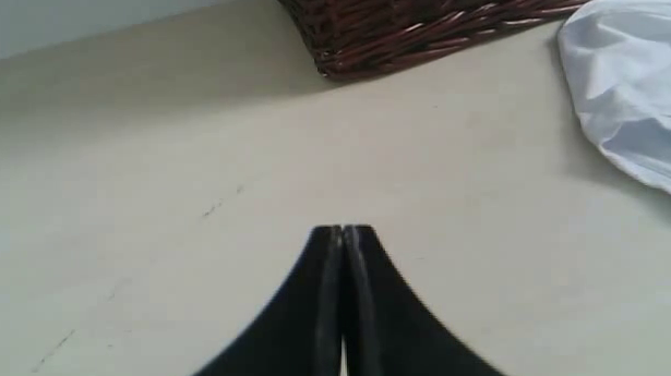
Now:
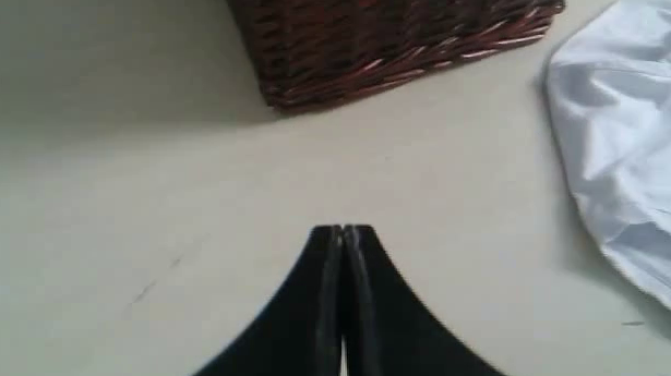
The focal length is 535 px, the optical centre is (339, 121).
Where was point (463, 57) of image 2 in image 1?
[505, 24]
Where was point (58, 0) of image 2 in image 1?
[154, 31]
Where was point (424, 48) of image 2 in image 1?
[463, 13]
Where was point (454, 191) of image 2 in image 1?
[498, 125]
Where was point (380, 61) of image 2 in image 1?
[420, 25]
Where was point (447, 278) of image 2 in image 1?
[491, 190]
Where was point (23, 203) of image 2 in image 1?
[111, 159]
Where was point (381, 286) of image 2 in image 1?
on the gripper
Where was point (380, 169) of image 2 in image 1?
[424, 115]
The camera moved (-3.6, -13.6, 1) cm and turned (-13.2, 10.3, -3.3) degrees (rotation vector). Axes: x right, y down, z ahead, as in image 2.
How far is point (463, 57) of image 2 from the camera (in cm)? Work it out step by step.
Same point in image 1: (505, 24)
Lens distortion: small
Corrected for the turn = (505, 24) rotated by (13.2, -10.3, 3.3) degrees = (420, -97)
Parallax in y = -97 - 57 = -154 px
Pixels from centre = -97 - 121 = -218 px
Depth = (focal length * move down - pixels from centre * move ahead) / parallax = (535 * (-13.6) - (-218) * 1) / (-154) = (-7276 - (-218)) / (-154) = -7058 / (-154) = 45.8 cm
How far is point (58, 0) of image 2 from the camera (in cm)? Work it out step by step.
Same point in image 1: (154, 31)
Lens distortion: small
Corrected for the turn = (154, 31) rotated by (13.2, -10.3, 3.3) degrees = (29, -134)
Parallax in y = -134 - 0 = -134 px
Pixels from centre = -134 - 121 = -255 px
Depth = (focal length * move down - pixels from centre * move ahead) / parallax = (535 * (-13.6) - (-255) * 1) / (-134) = (-7276 - (-255)) / (-134) = -7021 / (-134) = 52.4 cm
